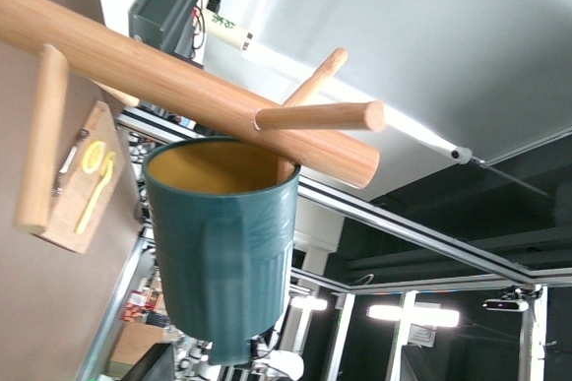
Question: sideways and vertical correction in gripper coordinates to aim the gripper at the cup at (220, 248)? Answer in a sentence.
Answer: To line the gripper up with the cup at (220, 248) in its own frame, it should move 32 mm to the left and 43 mm up.

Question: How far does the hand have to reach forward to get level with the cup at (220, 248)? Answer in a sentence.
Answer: Along the gripper's pointing direction, the cup at (220, 248) lies ahead of the fingertips by 11 mm.

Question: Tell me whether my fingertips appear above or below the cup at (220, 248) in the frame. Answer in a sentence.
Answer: In the frame, the fingertips are below the cup at (220, 248).

